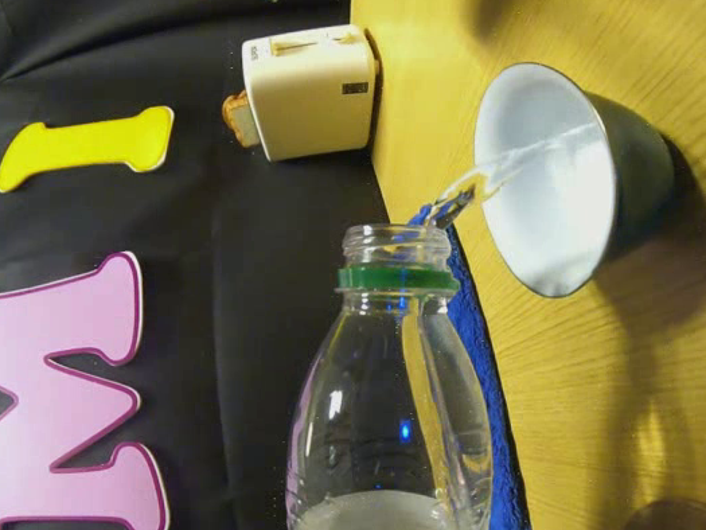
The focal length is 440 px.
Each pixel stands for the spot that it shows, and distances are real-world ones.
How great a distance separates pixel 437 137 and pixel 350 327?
0.323 metres

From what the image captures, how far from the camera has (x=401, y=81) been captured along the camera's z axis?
445 mm

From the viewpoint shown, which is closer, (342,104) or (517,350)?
(517,350)

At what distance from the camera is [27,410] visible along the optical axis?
1.231ft

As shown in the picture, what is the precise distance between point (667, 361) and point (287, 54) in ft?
1.760

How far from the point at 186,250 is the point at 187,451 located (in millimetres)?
275

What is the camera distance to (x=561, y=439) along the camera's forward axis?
0.202m

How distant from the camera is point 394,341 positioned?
10.2cm

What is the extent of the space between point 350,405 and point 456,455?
0.099 ft

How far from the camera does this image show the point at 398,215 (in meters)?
0.564

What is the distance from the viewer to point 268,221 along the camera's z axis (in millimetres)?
574

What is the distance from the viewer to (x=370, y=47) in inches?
20.69

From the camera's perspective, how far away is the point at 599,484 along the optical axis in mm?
162

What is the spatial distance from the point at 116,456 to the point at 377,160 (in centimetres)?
54.5

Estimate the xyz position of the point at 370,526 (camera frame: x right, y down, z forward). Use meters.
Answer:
(0.003, 0.071, 0.088)

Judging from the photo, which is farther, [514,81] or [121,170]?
[121,170]

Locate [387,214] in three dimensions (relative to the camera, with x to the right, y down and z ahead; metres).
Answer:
(0.048, -0.083, 0.617)

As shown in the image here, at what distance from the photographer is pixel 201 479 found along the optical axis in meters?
0.382

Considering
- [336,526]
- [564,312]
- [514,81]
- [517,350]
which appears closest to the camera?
[336,526]

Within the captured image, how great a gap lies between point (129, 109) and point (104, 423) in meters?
0.578

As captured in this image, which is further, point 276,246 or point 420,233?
point 276,246

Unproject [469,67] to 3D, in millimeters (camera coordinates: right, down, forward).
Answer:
(79, -170, 282)

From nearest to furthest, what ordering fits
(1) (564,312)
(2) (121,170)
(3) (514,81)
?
(3) (514,81)
(1) (564,312)
(2) (121,170)
